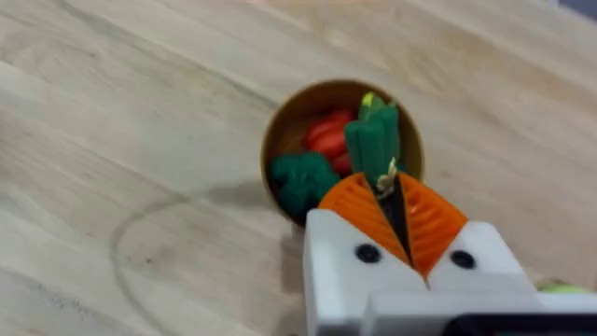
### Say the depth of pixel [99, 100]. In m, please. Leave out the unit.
0.375

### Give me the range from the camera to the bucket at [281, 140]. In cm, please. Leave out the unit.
33.0

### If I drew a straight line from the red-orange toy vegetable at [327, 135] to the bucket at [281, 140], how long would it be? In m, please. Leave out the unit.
0.045

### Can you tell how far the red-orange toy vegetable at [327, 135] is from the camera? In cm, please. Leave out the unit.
31.7

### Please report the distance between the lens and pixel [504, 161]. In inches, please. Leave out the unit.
15.6

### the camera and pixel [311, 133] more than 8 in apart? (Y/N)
Y.

